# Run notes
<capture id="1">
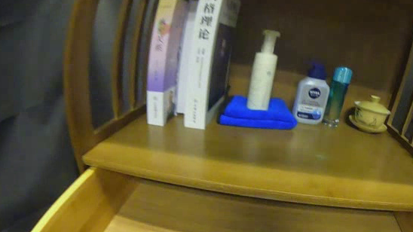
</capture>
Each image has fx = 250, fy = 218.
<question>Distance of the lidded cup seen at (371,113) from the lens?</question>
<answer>40.9 cm.</answer>
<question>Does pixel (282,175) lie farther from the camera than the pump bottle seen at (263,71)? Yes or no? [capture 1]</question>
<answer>No.</answer>
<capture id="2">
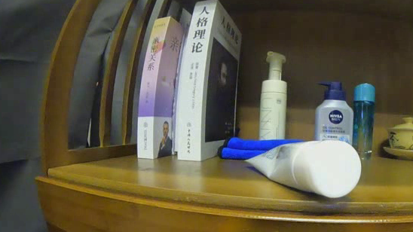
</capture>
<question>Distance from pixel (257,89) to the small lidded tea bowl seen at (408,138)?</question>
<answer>31.3 cm.</answer>
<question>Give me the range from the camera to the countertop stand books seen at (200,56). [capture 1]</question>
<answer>37.1 cm.</answer>
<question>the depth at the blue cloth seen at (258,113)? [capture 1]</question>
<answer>42.3 cm.</answer>
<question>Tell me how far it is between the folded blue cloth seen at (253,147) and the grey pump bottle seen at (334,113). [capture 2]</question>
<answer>14.0 cm.</answer>
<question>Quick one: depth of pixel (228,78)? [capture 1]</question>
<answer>57.4 cm.</answer>
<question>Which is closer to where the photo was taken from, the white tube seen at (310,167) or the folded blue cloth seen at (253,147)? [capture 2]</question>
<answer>The white tube.</answer>
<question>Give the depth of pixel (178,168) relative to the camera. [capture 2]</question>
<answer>26.5 cm.</answer>
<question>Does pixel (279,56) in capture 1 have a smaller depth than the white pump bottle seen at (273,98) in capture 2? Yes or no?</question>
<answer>No.</answer>
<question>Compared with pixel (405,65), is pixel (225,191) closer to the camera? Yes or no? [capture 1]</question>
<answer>Yes.</answer>
